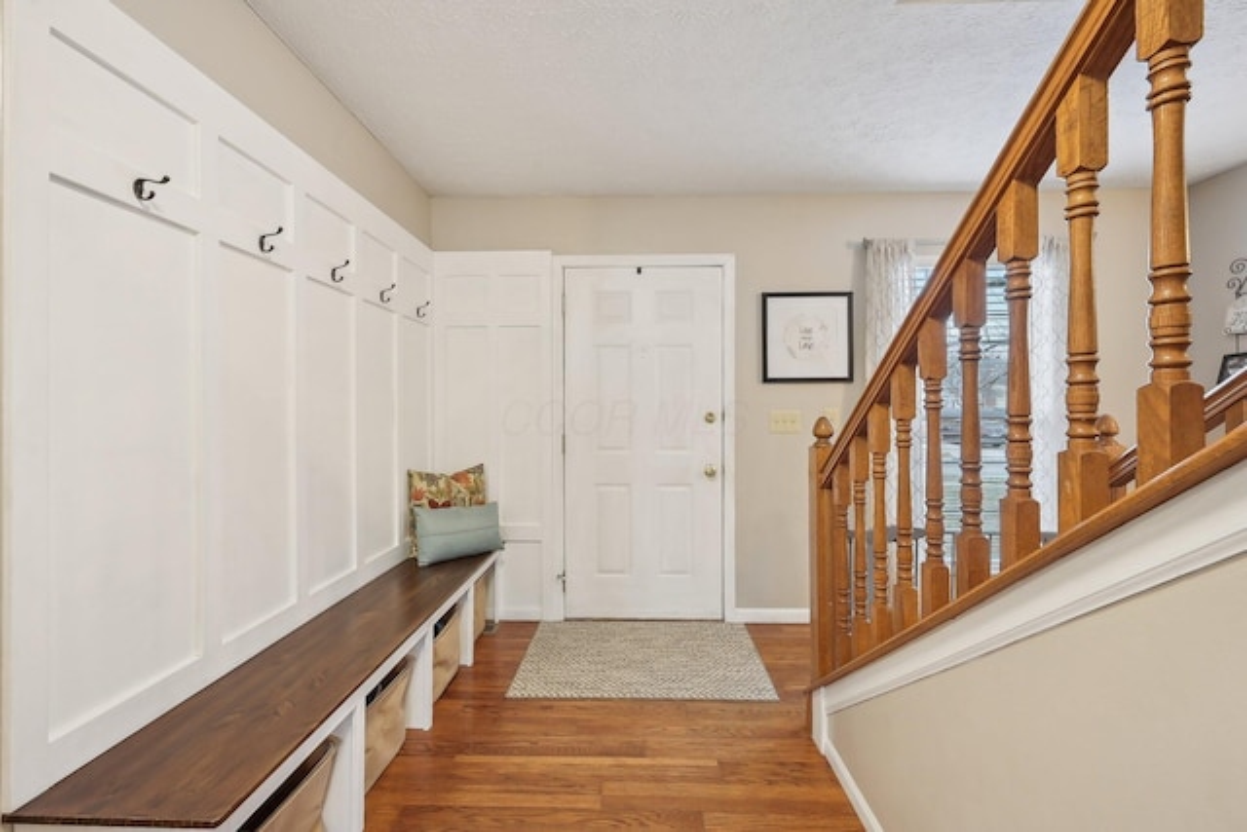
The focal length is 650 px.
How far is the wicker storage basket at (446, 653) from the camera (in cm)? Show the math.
Endpoints: (455, 605), (435, 701)
Physical span ~ 40.3 cm
Apparent span = sqrt((455 - 435)**2 + (701 - 605)**2) = 98 px
Depth = focal length * physical span / apparent span = 650 * 40.3 / 98 = 267.3 cm
